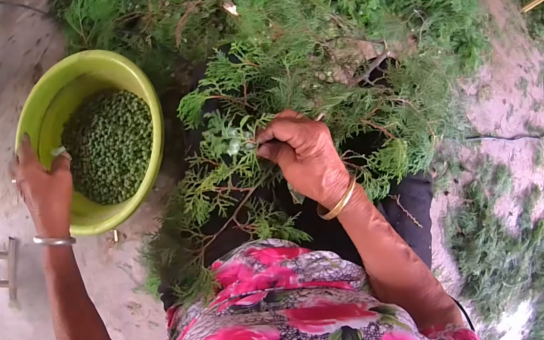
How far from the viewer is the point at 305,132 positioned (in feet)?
0.961

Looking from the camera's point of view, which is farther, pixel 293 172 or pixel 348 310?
pixel 293 172

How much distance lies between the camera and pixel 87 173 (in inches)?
28.03

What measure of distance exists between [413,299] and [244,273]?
7.51 inches

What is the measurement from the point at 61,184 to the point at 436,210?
93.3 cm

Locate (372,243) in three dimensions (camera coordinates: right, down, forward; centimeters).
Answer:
(11.0, 7.7, 29.6)

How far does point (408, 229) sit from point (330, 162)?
0.511 feet

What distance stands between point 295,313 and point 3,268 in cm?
118.3

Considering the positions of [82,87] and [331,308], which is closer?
[331,308]

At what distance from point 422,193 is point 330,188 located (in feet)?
0.517

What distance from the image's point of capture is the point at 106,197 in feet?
2.378

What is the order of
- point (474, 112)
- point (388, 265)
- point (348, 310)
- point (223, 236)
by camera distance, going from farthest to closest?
point (474, 112) > point (223, 236) > point (388, 265) > point (348, 310)

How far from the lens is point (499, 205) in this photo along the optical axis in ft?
2.660

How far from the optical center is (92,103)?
71.7cm

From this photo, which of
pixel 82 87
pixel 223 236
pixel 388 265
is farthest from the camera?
pixel 82 87

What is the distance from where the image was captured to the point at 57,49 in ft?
2.429

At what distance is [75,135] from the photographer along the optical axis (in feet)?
2.359

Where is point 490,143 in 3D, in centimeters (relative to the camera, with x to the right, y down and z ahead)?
(77.5, -10.5, 80.9)

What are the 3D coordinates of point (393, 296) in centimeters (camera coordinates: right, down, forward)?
(14.0, 13.7, 28.4)

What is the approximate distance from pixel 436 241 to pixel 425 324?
651 mm

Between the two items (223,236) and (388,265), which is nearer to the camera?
(388,265)

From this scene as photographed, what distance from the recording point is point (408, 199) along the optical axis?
0.352 meters

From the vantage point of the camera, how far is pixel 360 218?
0.297 meters
